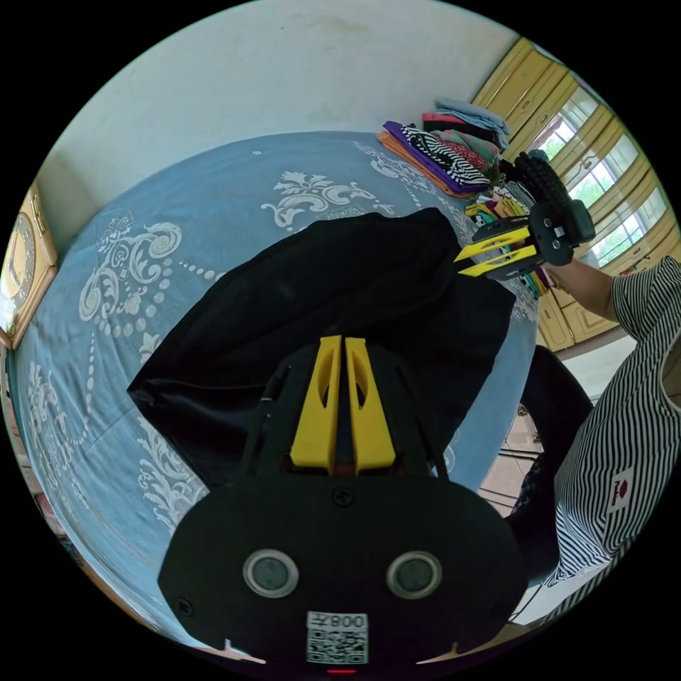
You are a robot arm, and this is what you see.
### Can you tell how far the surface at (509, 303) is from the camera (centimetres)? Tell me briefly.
That's 46.0 cm.

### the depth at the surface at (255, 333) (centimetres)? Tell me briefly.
I'd say 29.4 cm.

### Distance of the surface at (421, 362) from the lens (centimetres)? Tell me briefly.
The depth is 36.3 cm.

